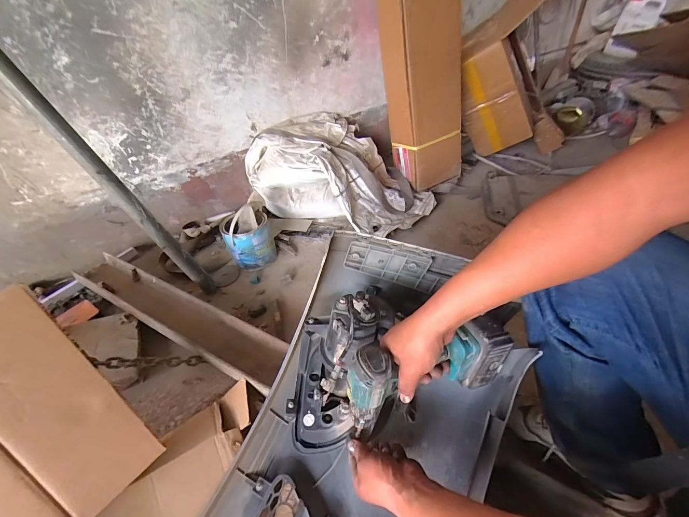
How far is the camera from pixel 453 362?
46.2cm

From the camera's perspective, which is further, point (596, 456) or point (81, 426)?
point (81, 426)

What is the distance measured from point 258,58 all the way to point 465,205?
978 millimetres

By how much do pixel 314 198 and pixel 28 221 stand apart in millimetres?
966

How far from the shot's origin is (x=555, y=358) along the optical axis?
1.580 ft

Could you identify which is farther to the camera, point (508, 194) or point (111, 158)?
point (508, 194)

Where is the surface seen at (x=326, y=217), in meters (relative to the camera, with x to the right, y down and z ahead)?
(-0.076, -0.170, 1.277)

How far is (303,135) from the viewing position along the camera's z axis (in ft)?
4.010

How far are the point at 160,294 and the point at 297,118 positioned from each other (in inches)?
34.01

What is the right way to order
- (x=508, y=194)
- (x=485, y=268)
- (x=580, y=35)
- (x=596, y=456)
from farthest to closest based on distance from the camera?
(x=580, y=35), (x=508, y=194), (x=596, y=456), (x=485, y=268)

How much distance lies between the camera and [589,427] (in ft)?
1.602

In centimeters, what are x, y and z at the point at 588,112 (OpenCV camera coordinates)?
(123.6, -74.1, 157.6)

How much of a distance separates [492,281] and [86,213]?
52.25 inches

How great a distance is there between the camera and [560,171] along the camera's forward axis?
1.296 metres

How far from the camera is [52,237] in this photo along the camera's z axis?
1096mm

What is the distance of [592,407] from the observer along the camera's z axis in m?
0.472

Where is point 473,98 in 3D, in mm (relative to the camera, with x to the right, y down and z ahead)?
(531, -659, 1278)

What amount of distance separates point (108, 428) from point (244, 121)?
1.088 m

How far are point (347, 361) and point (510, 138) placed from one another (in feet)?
4.405

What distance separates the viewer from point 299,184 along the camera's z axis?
47.22 inches

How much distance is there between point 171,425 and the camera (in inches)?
28.83

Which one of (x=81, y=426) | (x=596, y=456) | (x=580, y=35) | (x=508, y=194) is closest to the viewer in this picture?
(x=596, y=456)

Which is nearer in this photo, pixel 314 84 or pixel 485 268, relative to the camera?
pixel 485 268
